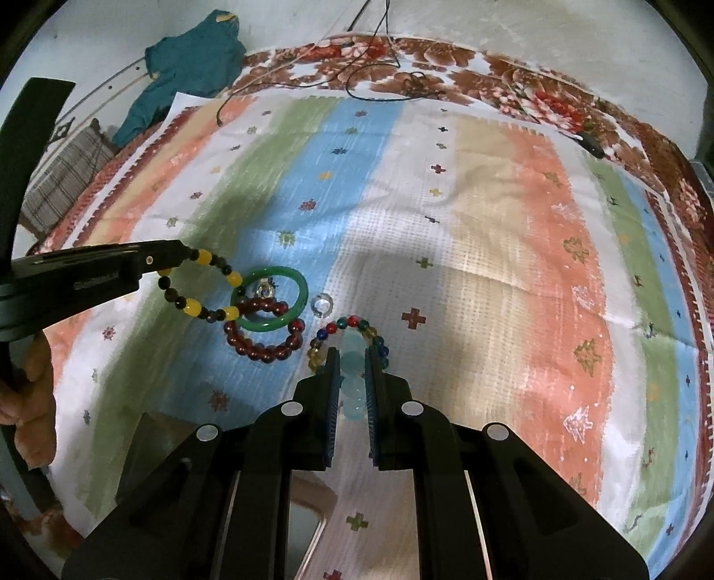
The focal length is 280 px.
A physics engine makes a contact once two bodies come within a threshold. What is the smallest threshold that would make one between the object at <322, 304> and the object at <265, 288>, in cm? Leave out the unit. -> 4.0
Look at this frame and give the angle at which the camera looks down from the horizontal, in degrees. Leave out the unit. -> 61
